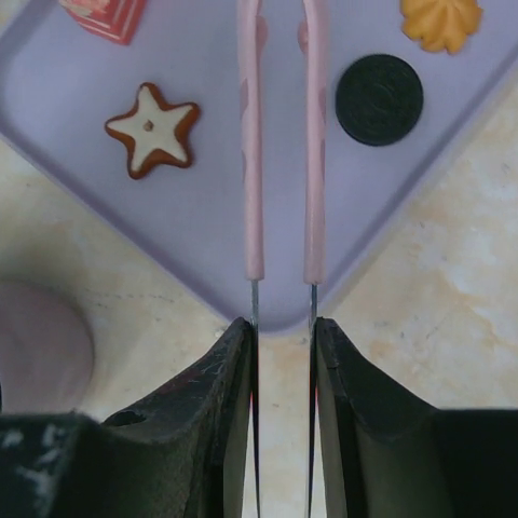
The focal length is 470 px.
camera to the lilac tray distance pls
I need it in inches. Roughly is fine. It's about 10 in away.
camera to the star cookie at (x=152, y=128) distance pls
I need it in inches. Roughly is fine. It's about 9 in away.
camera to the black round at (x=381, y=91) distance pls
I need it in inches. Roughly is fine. It's about 9 in away.
